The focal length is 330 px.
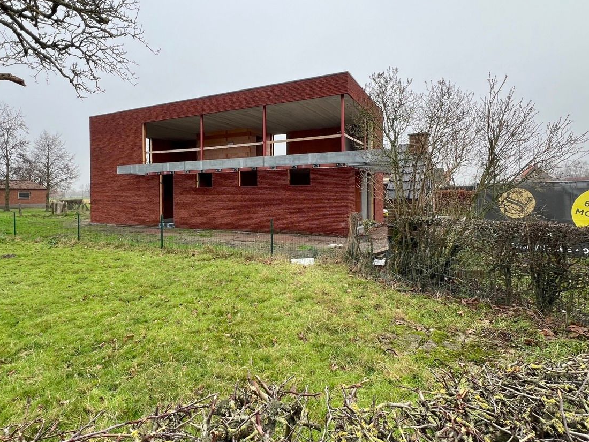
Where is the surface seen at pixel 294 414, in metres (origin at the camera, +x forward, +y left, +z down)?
(1.34, 0.01, 0.74)

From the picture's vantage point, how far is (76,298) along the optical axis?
5377mm

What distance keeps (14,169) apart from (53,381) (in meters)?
34.1

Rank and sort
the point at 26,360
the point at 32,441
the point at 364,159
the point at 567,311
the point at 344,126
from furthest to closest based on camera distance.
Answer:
the point at 344,126 → the point at 364,159 → the point at 567,311 → the point at 26,360 → the point at 32,441

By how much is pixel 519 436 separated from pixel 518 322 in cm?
445

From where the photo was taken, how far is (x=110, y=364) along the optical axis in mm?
3475

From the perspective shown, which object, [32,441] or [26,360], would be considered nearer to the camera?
[32,441]

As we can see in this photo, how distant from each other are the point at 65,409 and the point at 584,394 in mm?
3349

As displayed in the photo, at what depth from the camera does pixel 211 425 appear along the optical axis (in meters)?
1.21

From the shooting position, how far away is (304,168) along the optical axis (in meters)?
13.5

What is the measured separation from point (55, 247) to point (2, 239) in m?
3.14

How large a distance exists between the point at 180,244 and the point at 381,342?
7.80m

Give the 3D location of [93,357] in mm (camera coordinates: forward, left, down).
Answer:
(3573, 2209, 1474)

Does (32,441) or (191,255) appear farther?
(191,255)

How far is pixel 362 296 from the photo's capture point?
5924 mm

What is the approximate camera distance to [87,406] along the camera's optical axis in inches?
107

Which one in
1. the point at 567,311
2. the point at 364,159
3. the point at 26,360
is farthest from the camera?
the point at 364,159

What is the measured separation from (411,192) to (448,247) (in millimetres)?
1408

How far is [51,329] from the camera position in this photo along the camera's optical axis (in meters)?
4.19

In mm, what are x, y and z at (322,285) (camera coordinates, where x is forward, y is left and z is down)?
(6337, -474, 1157)

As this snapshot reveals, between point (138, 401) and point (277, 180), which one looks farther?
point (277, 180)

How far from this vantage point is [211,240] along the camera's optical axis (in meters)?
11.7

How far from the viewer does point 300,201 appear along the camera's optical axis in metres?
14.3
